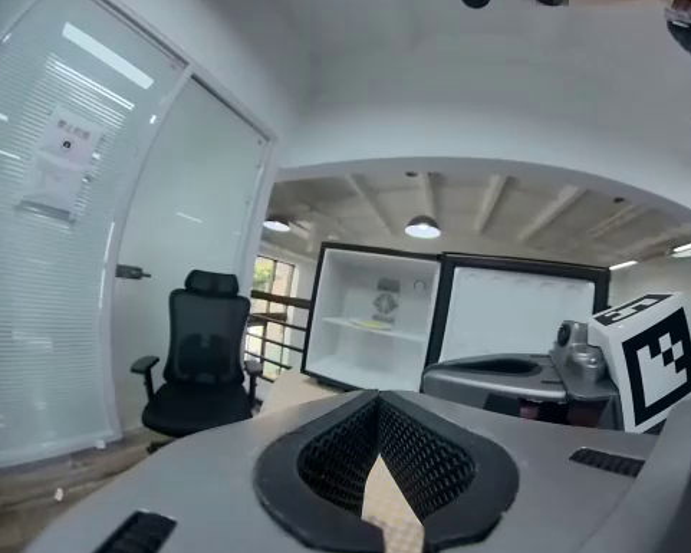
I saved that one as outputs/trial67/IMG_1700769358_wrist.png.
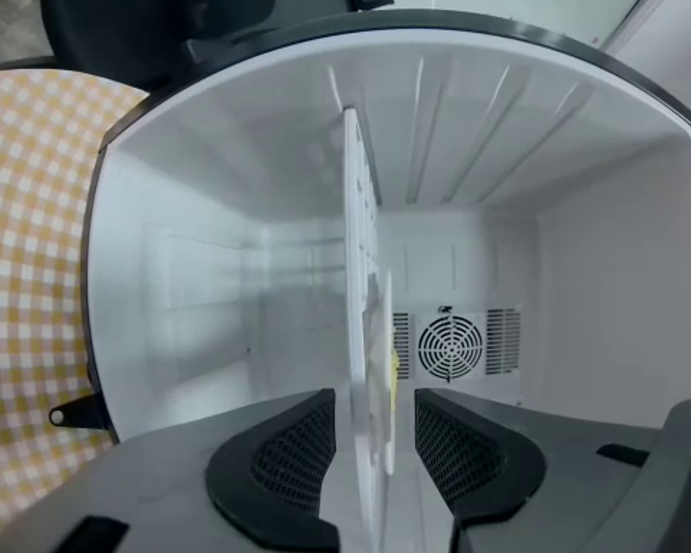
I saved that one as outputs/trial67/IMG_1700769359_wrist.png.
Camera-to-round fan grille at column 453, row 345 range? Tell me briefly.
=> Roughly 232 mm from the viewpoint.
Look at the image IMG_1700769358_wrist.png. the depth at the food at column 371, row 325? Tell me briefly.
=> Approximately 680 mm.
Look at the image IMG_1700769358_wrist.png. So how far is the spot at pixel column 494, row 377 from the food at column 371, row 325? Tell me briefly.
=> Looks like 572 mm.
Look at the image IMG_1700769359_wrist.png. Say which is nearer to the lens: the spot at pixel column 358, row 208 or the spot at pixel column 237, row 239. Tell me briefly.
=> The spot at pixel column 358, row 208.
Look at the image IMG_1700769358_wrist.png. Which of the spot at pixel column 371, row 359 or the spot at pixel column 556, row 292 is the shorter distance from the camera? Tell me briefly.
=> The spot at pixel column 556, row 292, it seems.
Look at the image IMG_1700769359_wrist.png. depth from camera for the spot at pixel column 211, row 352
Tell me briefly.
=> About 204 mm from the camera.
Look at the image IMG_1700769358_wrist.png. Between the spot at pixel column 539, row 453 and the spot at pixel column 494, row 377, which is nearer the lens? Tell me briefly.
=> The spot at pixel column 539, row 453, it seems.
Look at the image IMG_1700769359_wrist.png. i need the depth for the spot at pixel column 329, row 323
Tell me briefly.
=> Roughly 276 mm.
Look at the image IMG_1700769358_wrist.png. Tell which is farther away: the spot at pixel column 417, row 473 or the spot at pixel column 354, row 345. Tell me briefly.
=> Farther: the spot at pixel column 354, row 345
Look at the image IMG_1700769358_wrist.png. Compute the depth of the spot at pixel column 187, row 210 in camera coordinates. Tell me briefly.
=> 1310 mm, roughly.
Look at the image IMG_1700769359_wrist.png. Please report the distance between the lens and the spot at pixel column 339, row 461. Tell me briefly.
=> Approximately 241 mm.
